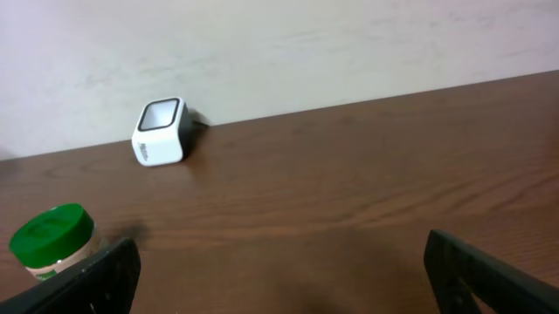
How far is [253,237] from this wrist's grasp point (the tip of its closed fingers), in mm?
238

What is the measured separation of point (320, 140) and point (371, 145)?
0.084m

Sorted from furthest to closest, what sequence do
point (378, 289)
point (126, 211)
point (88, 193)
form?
1. point (88, 193)
2. point (126, 211)
3. point (378, 289)

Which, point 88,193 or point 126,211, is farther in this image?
point 88,193

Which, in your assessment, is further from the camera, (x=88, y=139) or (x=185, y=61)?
(x=88, y=139)

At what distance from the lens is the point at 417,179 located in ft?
1.157

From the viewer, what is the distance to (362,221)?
0.312 meters

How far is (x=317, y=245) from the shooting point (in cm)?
29.7

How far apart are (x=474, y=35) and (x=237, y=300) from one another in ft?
1.953

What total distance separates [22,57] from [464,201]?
788mm

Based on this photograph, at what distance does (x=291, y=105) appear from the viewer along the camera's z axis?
595 mm

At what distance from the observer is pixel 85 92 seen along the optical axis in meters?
0.590

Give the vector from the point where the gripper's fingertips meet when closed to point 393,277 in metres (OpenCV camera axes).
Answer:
(0.104, 0.074, 0.156)

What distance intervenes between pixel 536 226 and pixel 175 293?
1.165ft

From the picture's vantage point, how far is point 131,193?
451 millimetres

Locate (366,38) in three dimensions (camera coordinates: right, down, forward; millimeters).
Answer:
(166, -217, 523)

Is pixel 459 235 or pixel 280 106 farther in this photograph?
pixel 280 106

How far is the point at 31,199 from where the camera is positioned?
1.630 feet

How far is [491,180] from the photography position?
0.328m

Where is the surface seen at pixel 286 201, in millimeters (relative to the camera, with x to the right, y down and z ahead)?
(12, 59, 365)

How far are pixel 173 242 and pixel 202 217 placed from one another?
4.6 centimetres

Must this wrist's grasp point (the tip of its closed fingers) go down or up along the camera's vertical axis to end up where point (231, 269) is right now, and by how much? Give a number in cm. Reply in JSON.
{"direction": "down", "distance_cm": 8.2}

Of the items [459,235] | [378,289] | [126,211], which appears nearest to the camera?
[378,289]

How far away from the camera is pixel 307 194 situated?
370 millimetres

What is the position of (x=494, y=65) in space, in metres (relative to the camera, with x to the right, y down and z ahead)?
(0.423, -0.175, 0.544)

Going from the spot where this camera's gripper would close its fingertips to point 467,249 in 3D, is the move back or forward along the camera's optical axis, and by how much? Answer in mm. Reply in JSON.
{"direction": "back", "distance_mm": 17}

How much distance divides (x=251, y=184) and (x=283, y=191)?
5.4cm
